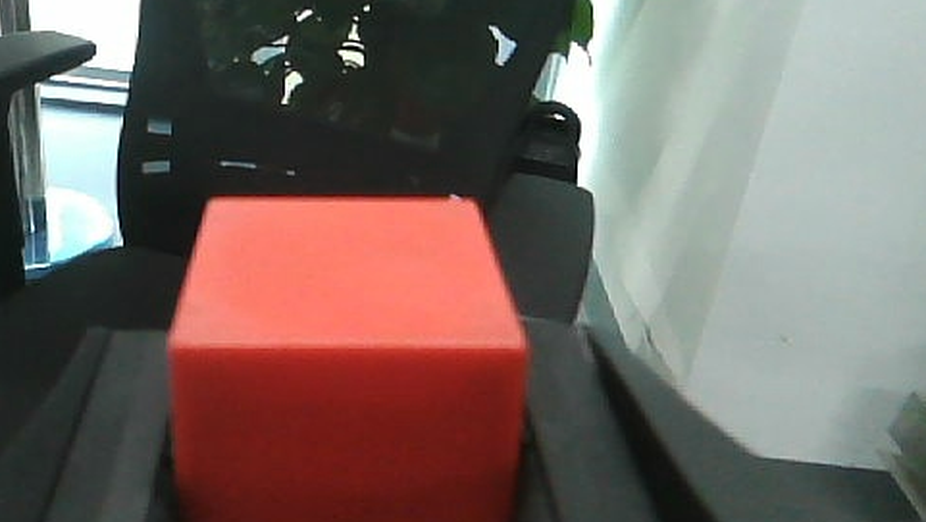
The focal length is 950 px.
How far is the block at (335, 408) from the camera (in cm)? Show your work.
True size ≈ 3.2 cm
Endpoints: (172, 408), (524, 408)
Size in the image = 524 - 172 = 352 px
Distance = focal length * true size / size in the image = 950 * 3.2 / 352 = 8.6 cm
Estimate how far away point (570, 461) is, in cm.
8.9
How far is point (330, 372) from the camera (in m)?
0.084
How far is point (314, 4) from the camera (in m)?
1.015
